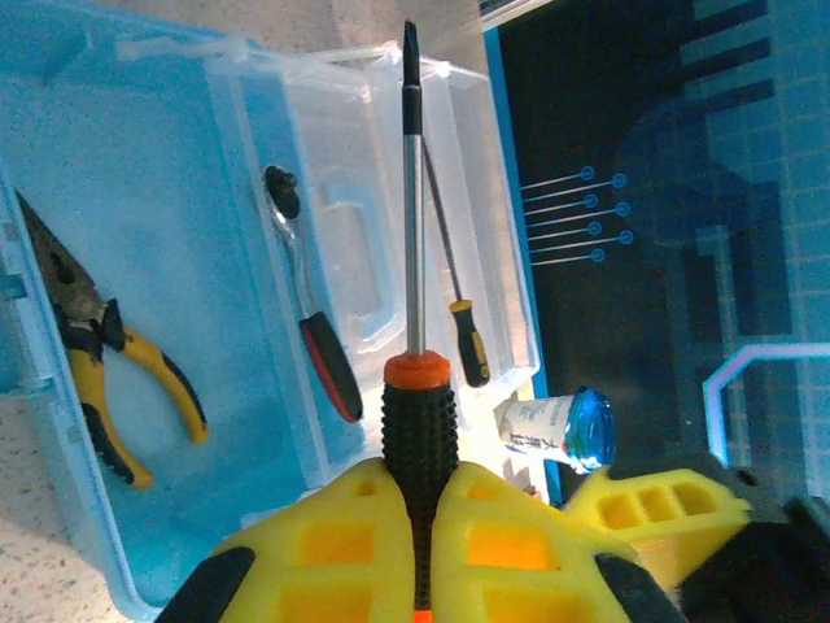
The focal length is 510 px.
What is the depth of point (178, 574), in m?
0.24
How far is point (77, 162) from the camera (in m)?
0.27
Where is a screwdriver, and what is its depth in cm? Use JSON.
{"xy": [419, 401], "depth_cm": 8.1}
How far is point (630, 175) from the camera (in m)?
0.64
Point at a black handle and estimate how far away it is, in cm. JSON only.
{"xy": [324, 347], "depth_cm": 28.1}
